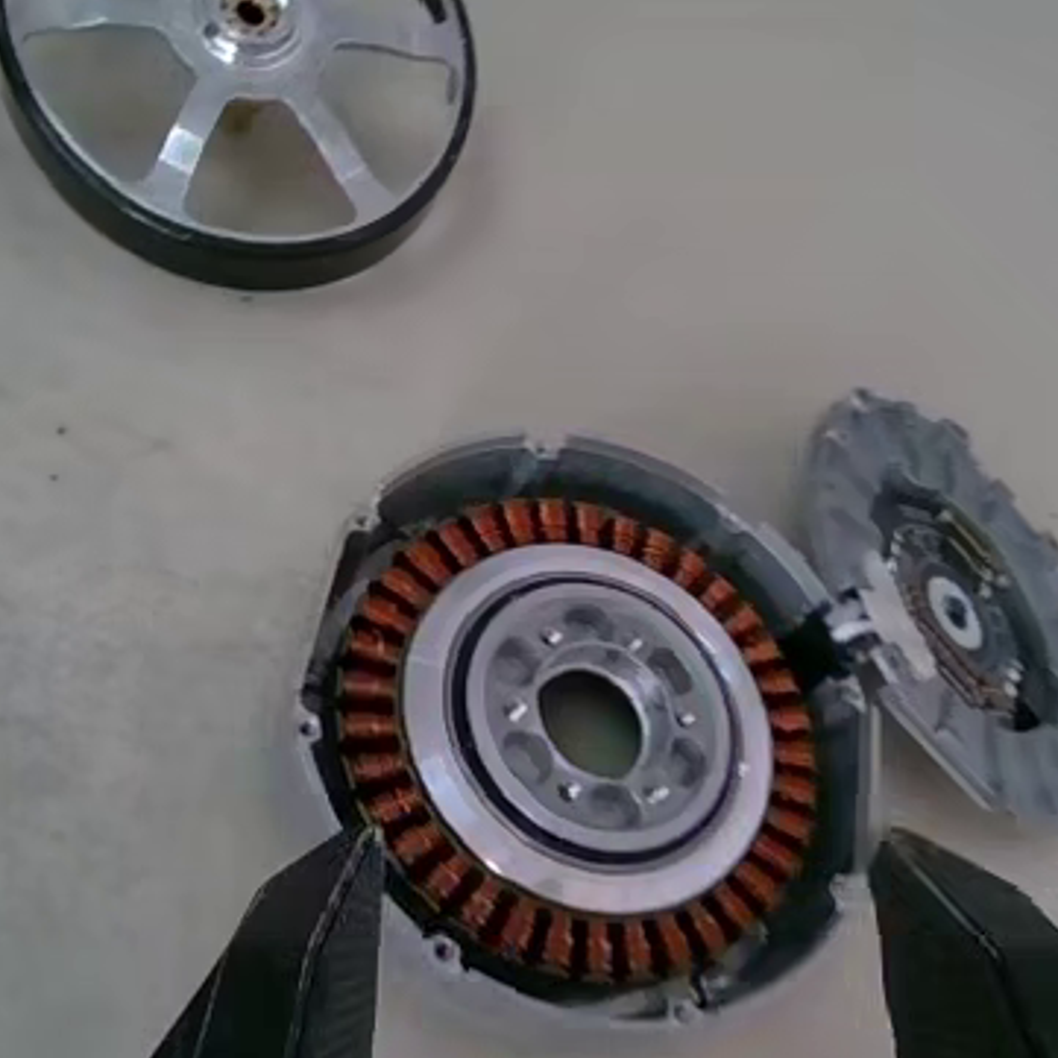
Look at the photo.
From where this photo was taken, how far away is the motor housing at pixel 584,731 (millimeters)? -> about 183 mm
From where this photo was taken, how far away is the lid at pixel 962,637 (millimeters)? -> about 218 mm
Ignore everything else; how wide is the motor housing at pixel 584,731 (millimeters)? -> about 90 mm
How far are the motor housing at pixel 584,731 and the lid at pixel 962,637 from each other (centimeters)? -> about 8.3 cm
